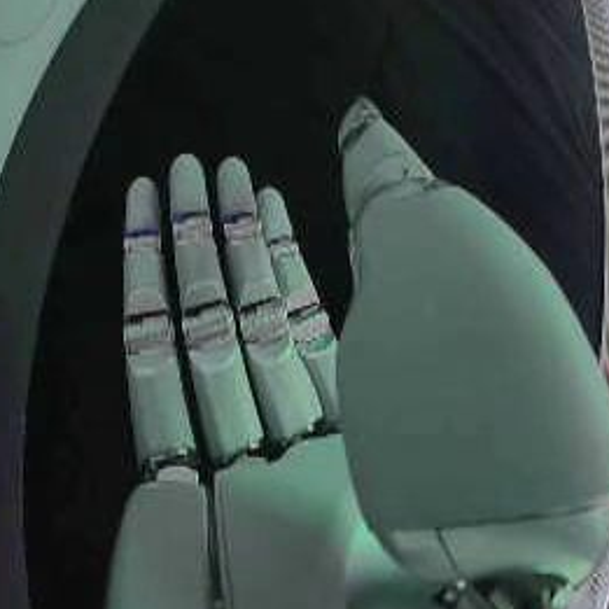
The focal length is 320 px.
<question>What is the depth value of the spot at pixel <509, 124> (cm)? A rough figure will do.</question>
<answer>The depth is 86 centimeters.</answer>
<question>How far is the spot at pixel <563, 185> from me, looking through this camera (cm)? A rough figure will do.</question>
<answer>Its depth is about 99 centimeters.</answer>
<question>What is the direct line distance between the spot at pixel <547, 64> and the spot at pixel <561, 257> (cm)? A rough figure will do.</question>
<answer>~74 centimeters</answer>
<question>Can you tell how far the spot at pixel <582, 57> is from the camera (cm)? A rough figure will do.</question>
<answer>I'd estimate 110 centimeters.</answer>
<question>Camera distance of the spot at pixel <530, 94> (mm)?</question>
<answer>906 millimeters, roughly.</answer>
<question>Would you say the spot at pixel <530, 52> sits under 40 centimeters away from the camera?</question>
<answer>no</answer>
